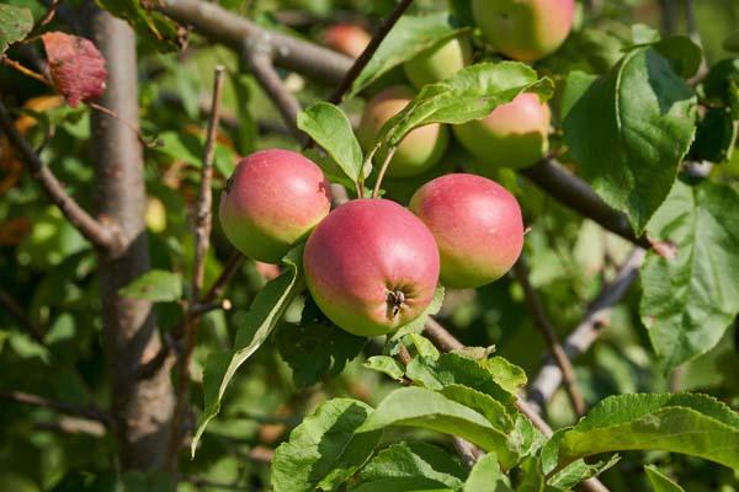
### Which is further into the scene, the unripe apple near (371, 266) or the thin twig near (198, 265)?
Looking at the unripe apple near (371, 266) and the thin twig near (198, 265), the one further back is the thin twig.

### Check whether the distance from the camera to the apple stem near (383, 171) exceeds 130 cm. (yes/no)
no

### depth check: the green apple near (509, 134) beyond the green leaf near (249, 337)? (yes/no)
yes

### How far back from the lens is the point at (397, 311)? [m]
Relative to the camera, the point at (397, 311) sits at a depth of 0.727 m.

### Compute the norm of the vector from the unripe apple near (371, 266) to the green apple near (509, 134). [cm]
The distance from the unripe apple near (371, 266) to the green apple near (509, 134) is 19.3 cm.

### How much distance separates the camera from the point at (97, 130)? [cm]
From the viewpoint of this photo, the point at (97, 130) is 101.9 cm away.

